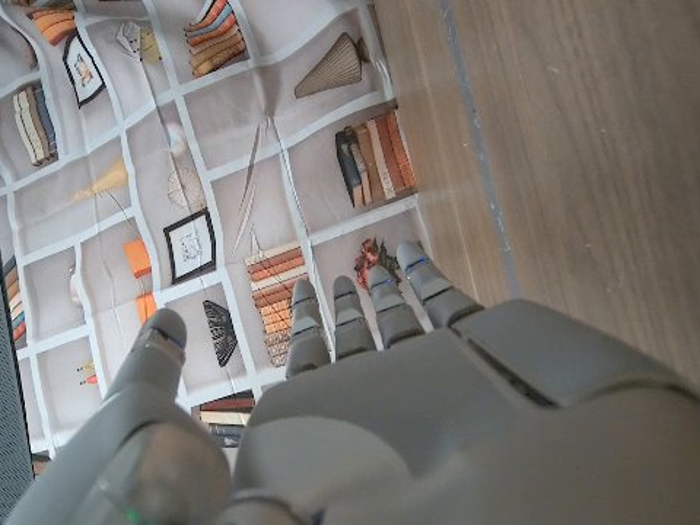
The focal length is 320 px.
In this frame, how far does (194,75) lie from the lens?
0.56 meters

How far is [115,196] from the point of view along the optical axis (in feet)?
1.86

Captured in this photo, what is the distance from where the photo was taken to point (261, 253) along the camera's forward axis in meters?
0.55

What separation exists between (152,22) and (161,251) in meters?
0.41

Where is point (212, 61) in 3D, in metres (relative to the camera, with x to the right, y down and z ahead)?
(-0.251, -0.334, 0.564)

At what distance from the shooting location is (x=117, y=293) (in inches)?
22.14

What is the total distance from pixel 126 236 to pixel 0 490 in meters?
1.11

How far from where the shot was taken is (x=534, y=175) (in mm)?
218

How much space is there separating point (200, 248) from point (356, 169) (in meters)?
0.31

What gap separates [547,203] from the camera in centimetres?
21.2

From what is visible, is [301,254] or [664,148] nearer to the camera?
[664,148]

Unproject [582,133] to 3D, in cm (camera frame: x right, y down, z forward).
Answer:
(10.6, -5.5, 17.2)

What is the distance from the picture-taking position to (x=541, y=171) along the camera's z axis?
21.0 cm

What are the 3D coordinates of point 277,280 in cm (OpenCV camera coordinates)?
(-12.8, 2.9, 55.0)

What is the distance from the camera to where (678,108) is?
5.01 inches

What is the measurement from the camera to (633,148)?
0.482 feet

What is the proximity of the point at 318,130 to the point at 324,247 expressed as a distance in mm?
183

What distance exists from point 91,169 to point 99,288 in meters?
0.22

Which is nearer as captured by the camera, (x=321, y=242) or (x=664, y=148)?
(x=664, y=148)

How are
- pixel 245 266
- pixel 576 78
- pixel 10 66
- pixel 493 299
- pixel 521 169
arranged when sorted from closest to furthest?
pixel 576 78
pixel 521 169
pixel 493 299
pixel 245 266
pixel 10 66

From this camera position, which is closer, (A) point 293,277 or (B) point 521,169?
(B) point 521,169

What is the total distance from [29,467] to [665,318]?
1.68m

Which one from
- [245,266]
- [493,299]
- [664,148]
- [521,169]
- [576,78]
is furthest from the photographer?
[245,266]
